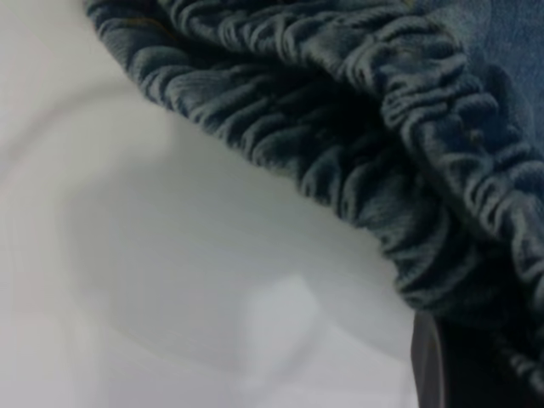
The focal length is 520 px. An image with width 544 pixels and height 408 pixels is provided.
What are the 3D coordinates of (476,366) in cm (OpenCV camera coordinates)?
(3.4, 2.7, 9.1)

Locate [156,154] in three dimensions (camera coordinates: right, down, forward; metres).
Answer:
(-0.040, -0.019, 0.174)

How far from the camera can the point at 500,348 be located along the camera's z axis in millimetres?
99

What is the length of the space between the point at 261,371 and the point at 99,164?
0.09 m

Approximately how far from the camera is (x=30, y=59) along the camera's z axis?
16.2 centimetres

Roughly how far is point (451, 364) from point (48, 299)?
0.14 m

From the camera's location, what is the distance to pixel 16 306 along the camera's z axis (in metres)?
0.17

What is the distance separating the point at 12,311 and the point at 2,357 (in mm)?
16

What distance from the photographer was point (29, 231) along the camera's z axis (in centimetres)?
17.0

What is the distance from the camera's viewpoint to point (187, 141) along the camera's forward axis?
175mm

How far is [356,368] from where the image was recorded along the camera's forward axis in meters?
0.20

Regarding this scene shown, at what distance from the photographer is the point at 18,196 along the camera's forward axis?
6.62 inches

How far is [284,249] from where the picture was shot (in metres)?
0.19

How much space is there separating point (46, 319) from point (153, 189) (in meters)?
0.06

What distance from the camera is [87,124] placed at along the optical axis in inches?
6.65

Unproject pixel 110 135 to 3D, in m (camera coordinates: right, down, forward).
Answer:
(-0.055, -0.024, 0.171)

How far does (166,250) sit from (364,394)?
95 millimetres

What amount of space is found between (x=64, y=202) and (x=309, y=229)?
83 millimetres
